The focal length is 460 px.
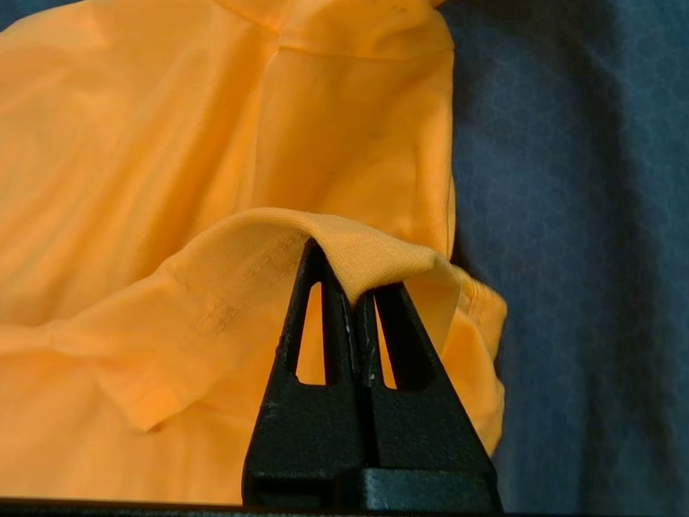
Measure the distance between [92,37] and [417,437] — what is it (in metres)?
0.258

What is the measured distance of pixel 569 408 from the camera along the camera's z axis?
0.167m

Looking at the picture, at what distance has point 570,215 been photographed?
16.8 cm

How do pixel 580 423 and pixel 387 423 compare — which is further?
pixel 580 423

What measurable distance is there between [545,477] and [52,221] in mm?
260

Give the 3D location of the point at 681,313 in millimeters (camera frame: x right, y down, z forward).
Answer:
(104, 17, 151)

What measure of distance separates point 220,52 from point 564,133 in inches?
5.49

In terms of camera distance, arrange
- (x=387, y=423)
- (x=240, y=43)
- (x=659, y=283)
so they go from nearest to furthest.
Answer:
(x=387, y=423), (x=659, y=283), (x=240, y=43)

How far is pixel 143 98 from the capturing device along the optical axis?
0.219 m

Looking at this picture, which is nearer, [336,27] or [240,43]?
[336,27]

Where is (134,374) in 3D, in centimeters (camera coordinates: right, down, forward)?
(-9.1, 5.0, 19.2)

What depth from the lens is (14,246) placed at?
0.808 ft

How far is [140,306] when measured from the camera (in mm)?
172

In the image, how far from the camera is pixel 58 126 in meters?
0.240

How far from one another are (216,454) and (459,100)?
17.3 centimetres

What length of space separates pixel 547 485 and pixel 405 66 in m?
0.157

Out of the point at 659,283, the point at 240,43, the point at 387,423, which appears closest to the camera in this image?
the point at 387,423

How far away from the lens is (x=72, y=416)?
0.230 metres

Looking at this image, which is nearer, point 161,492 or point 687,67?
point 687,67

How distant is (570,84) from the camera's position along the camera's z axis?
0.552 feet

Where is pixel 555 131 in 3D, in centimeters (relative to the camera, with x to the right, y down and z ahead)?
(7.4, -4.5, 17.0)

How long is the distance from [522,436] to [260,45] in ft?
0.609

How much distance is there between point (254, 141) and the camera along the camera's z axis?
201 millimetres
